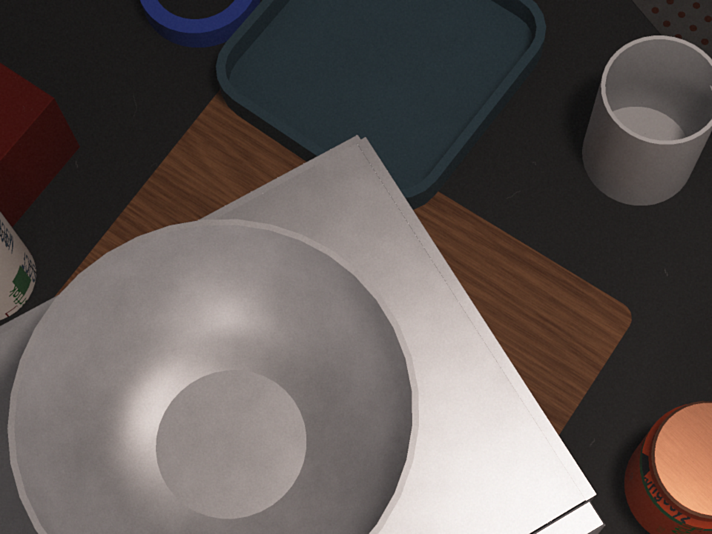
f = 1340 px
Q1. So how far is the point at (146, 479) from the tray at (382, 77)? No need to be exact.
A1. 54 centimetres

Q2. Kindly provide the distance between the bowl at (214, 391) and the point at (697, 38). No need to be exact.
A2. 167 centimetres

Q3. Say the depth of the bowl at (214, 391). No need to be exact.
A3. 67 centimetres

